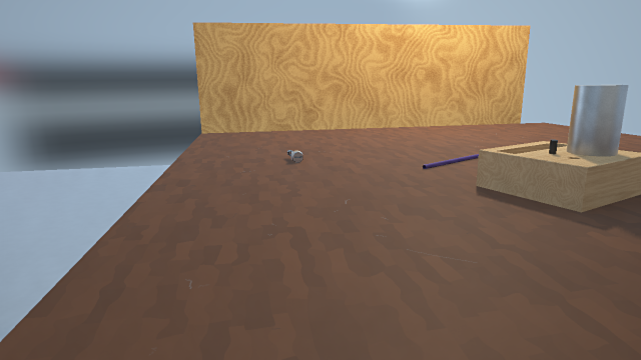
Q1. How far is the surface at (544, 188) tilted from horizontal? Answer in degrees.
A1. 90°

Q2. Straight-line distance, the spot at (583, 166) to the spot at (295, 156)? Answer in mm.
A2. 318 mm

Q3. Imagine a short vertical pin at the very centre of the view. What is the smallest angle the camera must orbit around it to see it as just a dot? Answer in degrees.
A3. 76°

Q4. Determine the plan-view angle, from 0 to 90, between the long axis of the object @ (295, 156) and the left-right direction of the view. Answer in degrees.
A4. 70°

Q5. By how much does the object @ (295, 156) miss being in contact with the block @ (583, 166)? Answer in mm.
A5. 221 mm

